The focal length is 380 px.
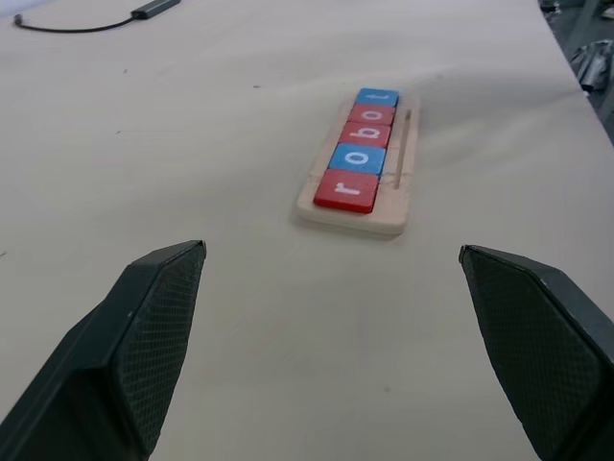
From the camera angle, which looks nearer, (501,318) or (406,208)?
(501,318)

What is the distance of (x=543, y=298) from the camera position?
6.9 centimetres

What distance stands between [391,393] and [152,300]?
106 mm

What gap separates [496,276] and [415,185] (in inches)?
6.69

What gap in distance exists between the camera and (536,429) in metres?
0.069

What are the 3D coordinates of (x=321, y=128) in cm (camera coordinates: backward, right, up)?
(-30.0, 1.3, 8.3)

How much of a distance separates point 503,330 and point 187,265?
0.073 m

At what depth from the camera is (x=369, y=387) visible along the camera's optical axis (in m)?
0.144

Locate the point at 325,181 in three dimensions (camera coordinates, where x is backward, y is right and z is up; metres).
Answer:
(-0.223, 0.012, 0.030)

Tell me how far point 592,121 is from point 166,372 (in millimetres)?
365

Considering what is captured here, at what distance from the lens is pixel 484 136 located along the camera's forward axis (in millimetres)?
286

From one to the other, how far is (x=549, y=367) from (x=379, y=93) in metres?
0.287

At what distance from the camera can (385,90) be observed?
0.319 meters

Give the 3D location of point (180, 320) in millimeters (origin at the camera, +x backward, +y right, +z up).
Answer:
(-84, -28, -20)

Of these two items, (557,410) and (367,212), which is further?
(367,212)

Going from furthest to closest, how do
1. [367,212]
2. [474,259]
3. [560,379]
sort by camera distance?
[367,212] → [474,259] → [560,379]

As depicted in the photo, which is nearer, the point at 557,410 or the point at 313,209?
the point at 557,410

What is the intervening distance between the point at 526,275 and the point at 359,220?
136mm

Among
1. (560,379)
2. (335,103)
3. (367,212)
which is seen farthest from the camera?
(335,103)

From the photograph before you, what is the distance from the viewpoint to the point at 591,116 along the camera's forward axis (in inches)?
12.05

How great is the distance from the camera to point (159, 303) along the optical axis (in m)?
0.071

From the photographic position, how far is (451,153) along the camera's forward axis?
10.73 inches

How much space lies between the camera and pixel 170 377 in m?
0.078
